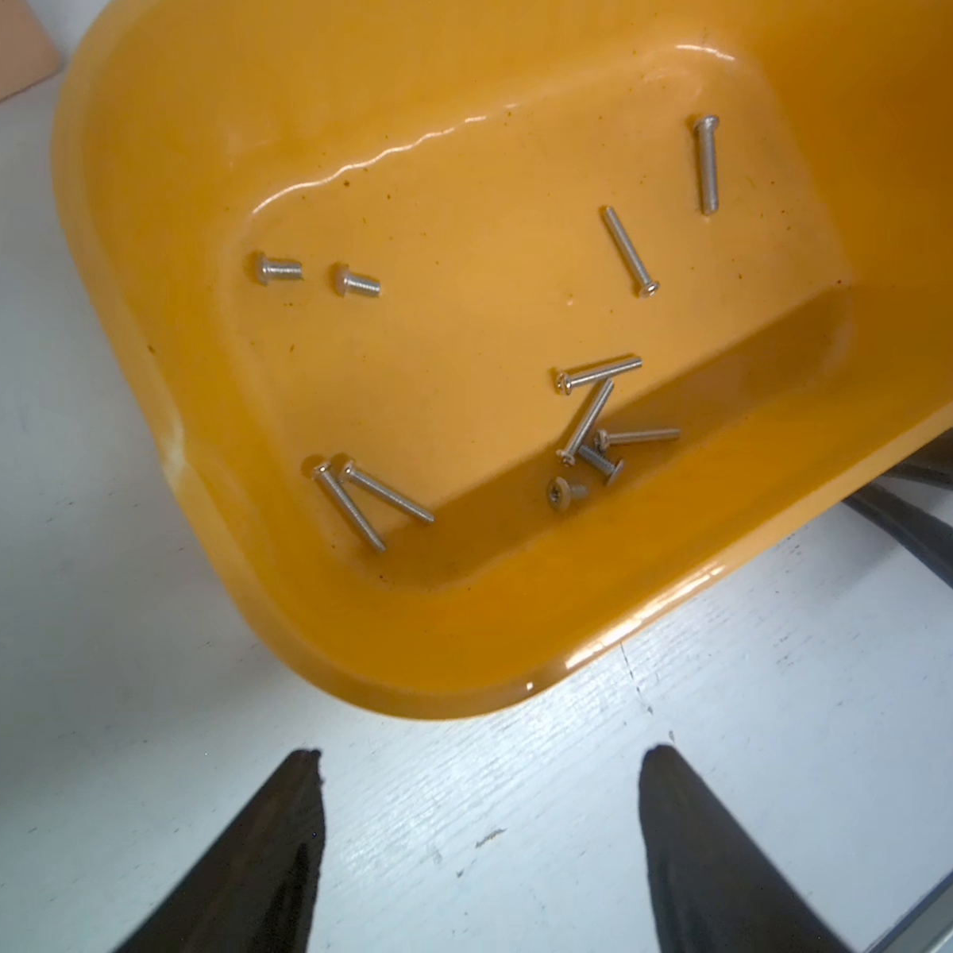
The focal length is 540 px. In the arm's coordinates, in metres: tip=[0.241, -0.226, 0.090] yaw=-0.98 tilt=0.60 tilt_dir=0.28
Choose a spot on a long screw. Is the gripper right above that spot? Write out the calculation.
Long screw: at (350, 471)
Spot straight below the gripper: (473, 738)
Gap right in the image ≈ -0.028 m
Gap up in the image ≈ 0.057 m
Image right, in the arm's axes = (cos(yaw), sin(yaw)) = (cos(-0.98), sin(-0.98)) = (0.557, -0.830)
Image up, in the arm's axes = (-sin(yaw), cos(yaw)) = (0.830, 0.557)
Move = gap right · image right + gap up · image up = -0.028 · (0.557, -0.830) + 0.057 · (0.830, 0.557) = (0.032, 0.055) m
New position = tip + move = (0.241, -0.226) + (0.032, 0.055) = (0.273, -0.171) m
Distance to move = √(0.032² + 0.055²) = 0.064 m
Lined up (within 0.02 m)? 0.064 ≥ 0.02, so no
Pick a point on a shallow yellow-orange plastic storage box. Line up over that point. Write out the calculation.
Shallow yellow-orange plastic storage box: at (419, 144)
Spot straight below the gripper: (473, 738)
Gap right in the image ≈ -0.007 m
Gap up in the image ≈ 0.162 m
Image right, in the arm's axes = (cos(yaw), sin(yaw)) = (cos(-0.98), sin(-0.98)) = (0.557, -0.830)
Image up, in the arm's axes = (-sin(yaw), cos(yaw)) = (0.830, 0.557)
Move = gap right · image right + gap up · image up = -0.007 · (0.557, -0.830) + 0.162 · (0.830, 0.557) = (0.131, 0.096) m
New position = tip + move = (0.241, -0.226) + (0.131, 0.096) = (0.372, -0.130) m
Distance to move = √(0.131² + 0.096²) = 0.162 m
Lined up to begin with (within 0.02 m)? 0.162 ≥ 0.02, so no
